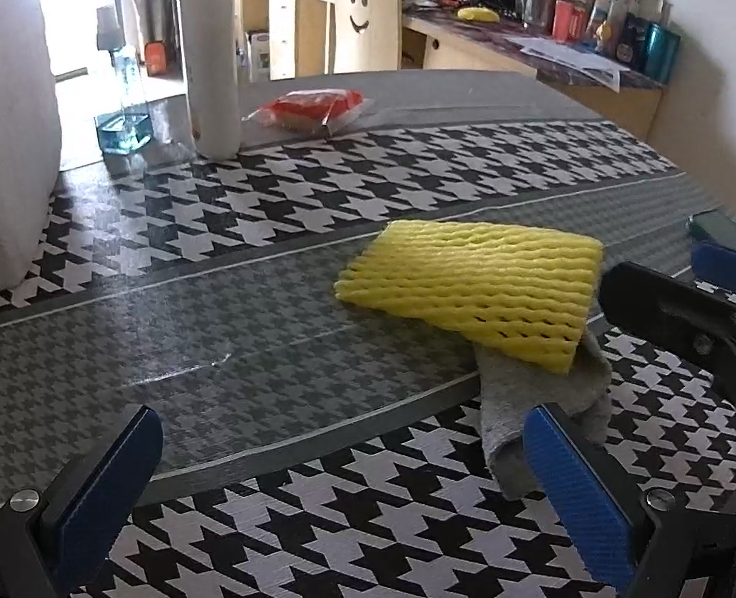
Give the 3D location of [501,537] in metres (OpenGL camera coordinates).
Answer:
(0.049, -0.087, -0.137)

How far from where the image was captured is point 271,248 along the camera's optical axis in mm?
235

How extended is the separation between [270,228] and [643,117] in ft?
3.541

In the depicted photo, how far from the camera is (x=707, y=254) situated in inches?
6.09

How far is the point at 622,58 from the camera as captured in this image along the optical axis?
2.849 feet

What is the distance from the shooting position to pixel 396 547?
13.3cm

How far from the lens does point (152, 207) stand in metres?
0.256

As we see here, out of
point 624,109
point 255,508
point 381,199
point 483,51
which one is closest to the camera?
point 255,508

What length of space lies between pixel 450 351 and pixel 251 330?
0.091 metres

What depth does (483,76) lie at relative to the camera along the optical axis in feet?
1.739

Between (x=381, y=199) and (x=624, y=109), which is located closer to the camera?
(x=381, y=199)

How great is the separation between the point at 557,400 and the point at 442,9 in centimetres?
118.9

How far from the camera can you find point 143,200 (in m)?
0.260

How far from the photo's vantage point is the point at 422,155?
0.330 m

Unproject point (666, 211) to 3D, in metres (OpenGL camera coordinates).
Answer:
(0.270, 0.075, -0.322)

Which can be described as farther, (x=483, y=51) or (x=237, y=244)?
(x=483, y=51)

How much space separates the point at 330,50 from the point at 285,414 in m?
1.409

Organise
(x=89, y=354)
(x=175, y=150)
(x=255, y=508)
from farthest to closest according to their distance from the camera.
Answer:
(x=175, y=150) > (x=89, y=354) > (x=255, y=508)

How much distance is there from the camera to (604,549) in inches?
2.61

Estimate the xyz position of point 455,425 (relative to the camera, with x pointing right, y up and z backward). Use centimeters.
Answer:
(3.6, -5.1, -17.0)

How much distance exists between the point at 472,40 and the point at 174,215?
2.433 feet

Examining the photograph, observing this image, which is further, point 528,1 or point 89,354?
point 528,1

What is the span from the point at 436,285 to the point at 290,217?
0.112 m
